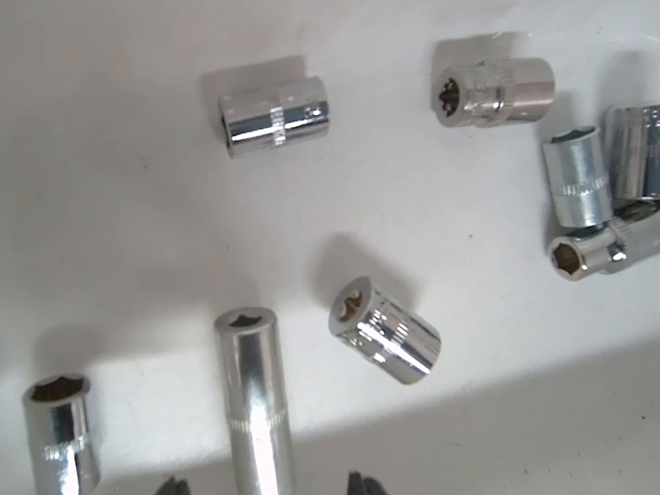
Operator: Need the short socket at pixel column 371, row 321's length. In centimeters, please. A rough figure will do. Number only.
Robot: 3
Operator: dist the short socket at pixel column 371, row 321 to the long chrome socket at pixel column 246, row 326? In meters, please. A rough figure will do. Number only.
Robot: 0.03
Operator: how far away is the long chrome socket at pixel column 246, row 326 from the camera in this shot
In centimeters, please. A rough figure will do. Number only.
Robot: 11
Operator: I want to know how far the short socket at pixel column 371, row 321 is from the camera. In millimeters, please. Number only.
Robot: 114
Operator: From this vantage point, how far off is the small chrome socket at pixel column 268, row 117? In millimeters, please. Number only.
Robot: 104
